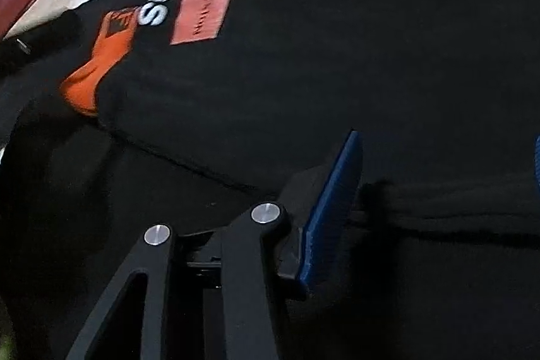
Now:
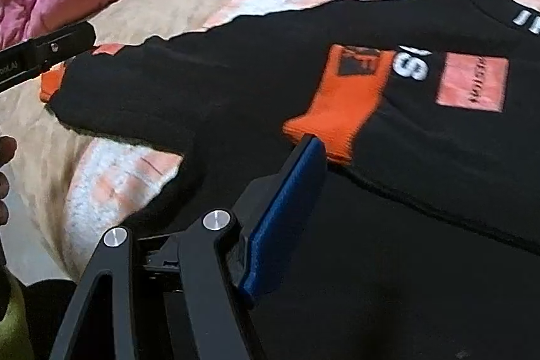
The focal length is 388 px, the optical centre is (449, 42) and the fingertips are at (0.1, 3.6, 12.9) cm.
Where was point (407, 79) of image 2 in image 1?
[146, 27]
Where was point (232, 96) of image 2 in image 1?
[45, 84]
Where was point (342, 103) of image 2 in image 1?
[103, 61]
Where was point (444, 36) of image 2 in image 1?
out of view
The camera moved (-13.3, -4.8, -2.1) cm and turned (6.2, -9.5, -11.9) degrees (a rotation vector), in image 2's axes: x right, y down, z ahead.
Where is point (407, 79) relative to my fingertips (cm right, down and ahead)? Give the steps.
Match in image 1: (146, 27)
Lens distortion: too large to triangulate
Depth by eye ≈ 25.4 cm
Right of the camera = (x − centre x) × depth ÷ focal length = (407 − 449) × 25.4 ÷ 388 = -2.7 cm
Down from the camera = (y − centre y) × depth ÷ focal length = (79 − 42) × 25.4 ÷ 388 = 2.4 cm
From the fingertips = (right, down, depth) − fingertips = (-2.7, 2.4, 25.4) − (0.1, 3.6, 12.9) = (-2.8, -1.2, 12.5) cm
Would closing now pinch that exact spot? no
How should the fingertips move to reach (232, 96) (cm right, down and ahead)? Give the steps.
Match in image 1: (45, 84)
Lens distortion: too large to triangulate
Depth by eye ≈ 24.9 cm
Right of the camera ≈ -15.8 cm
Down from the camera ≈ 4.0 cm
From the fingertips = (right, down, depth) − fingertips = (-15.8, 4.0, 24.9) − (0.1, 3.6, 12.9) = (-15.9, 0.4, 12.0) cm
Would closing now pinch that exact spot? no
